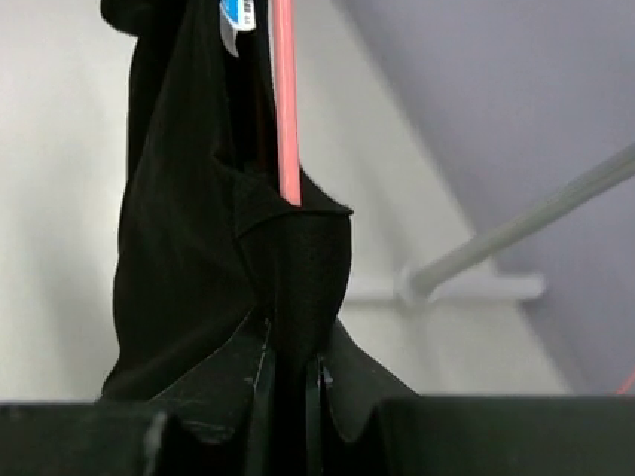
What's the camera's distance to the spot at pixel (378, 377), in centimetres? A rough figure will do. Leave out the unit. 9
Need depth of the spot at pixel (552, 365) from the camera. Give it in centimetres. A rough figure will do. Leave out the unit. 78
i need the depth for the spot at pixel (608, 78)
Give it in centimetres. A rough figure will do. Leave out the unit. 60
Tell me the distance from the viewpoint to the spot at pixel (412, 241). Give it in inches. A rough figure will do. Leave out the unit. 31
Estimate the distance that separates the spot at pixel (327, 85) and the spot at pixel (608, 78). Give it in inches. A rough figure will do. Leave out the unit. 15
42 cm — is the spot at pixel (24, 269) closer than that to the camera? No.
